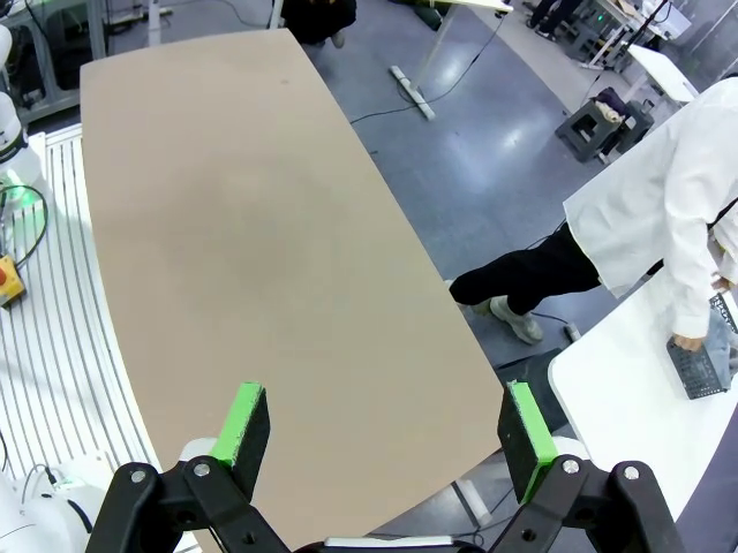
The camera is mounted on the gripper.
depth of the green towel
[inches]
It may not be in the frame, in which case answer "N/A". N/A
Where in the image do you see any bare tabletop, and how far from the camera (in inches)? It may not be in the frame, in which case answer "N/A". (255, 230), 29.1 in
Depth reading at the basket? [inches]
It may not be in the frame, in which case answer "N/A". 34.9 in or so.
